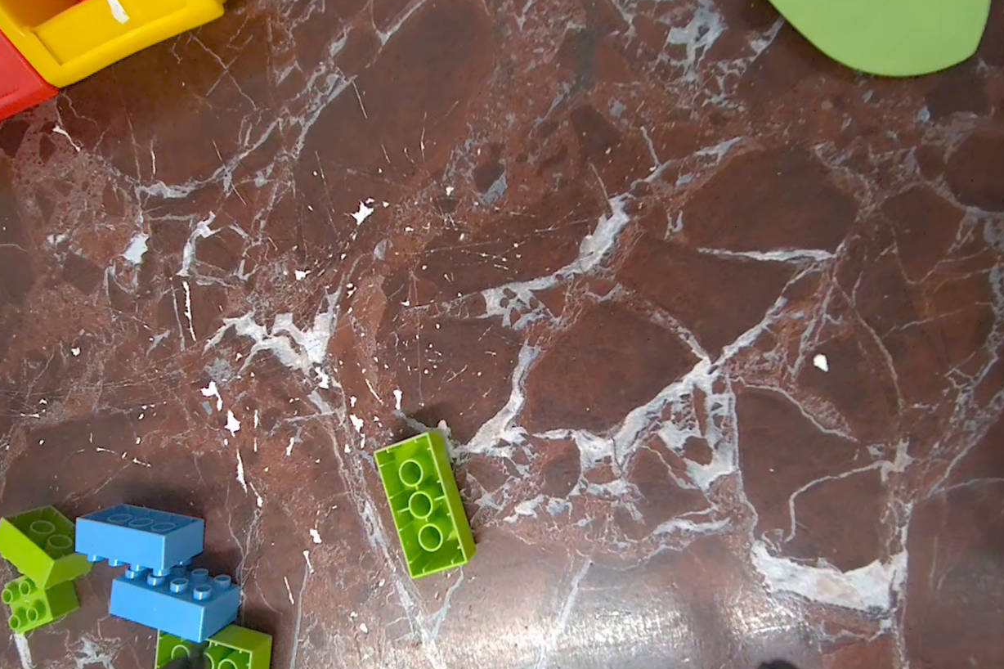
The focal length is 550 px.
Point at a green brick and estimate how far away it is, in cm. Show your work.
Position in the image: (411, 465)
Endpoints: (392, 513), (459, 494)
Size in pixels = sqrt((459 - 392)^2 + (513 - 494)^2) = 70 px
Actual size: about 3.7 cm
Distance = focal length * actual size / size in pixels = 550 * 3.7 / 70 = 29.1 cm
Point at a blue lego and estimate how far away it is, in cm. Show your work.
Position in the image: (177, 602)
Endpoints: (115, 581), (236, 616)
Size in pixels = sqrt((236 - 115)^2 + (616 - 581)^2) = 126 px
Actual size: about 7.1 cm
Distance = focal length * actual size / size in pixels = 550 * 7.1 / 126 = 31.0 cm
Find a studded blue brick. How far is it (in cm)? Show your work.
Position in the image: (127, 534)
Endpoints: (76, 527), (202, 548)
Size in pixels = sqrt((202 - 76)^2 + (548 - 527)^2) = 128 px
Actual size: about 7.2 cm
Distance = focal length * actual size / size in pixels = 550 * 7.2 / 128 = 30.9 cm
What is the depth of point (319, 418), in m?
0.321
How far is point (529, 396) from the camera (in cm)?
28.9
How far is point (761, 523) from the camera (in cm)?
26.1
